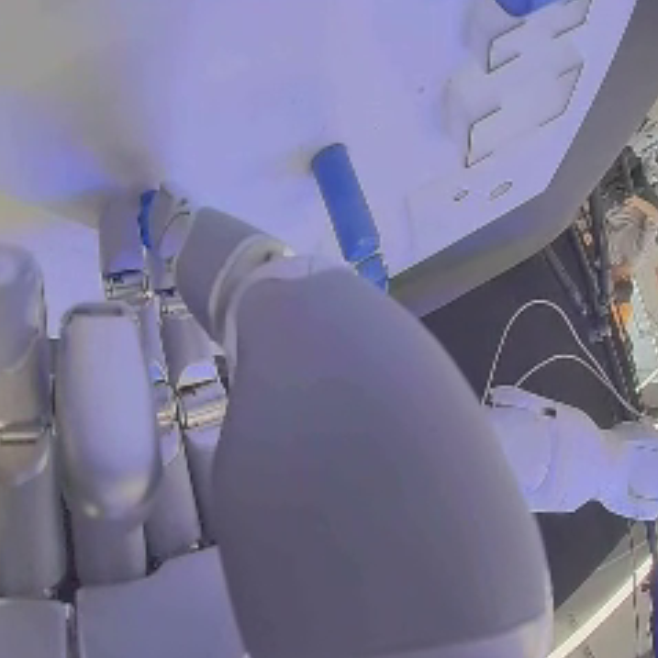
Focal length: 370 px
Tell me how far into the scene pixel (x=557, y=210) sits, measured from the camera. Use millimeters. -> 484 mm, roughly.
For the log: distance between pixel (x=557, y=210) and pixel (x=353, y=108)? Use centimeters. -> Around 47.5 cm, point to point.
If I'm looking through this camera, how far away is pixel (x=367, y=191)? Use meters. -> 0.211 m from the camera.
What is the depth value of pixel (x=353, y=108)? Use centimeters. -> The camera is 14.5 cm from pixel (x=353, y=108).
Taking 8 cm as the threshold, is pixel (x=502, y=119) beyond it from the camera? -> yes
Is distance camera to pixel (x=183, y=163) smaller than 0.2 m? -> yes
